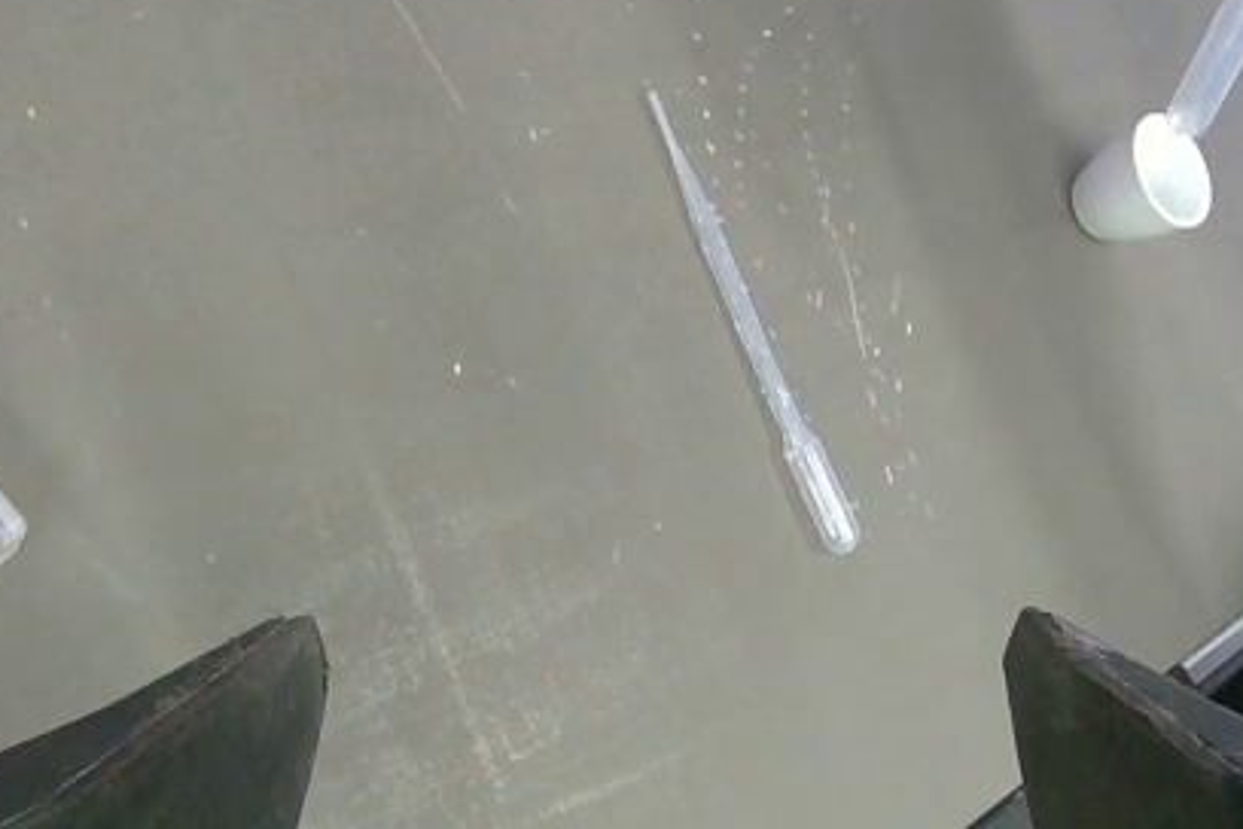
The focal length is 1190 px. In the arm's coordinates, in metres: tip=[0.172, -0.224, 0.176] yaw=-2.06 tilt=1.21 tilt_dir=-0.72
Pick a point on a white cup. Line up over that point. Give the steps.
White cup: at (1147, 184)
Spot straight below the gripper: (306, 731)
Error right in the picture: about 0.285 m
Error up in the picture: about 0.211 m
Picture right, in the arm's axes = (cos(yaw), sin(yaw)) = (cos(-2.06), sin(-2.06)) = (-0.470, -0.883)
Picture up, in the arm's axes = (-sin(yaw), cos(yaw)) = (0.883, -0.470)
Move = error right * picture right + error up * picture up = 0.285 * (-0.470, -0.883) + 0.211 * (0.883, -0.470) = (0.052, -0.351) m
Goal = tip + move = (0.172, -0.224) + (0.052, -0.351) = (0.224, -0.575) m
Distance to move = sqrt(0.052^2 + (-0.351)^2) = 0.355 m
Lined up before the move (within 0.02 m)? 0.355 >= 0.02, so no
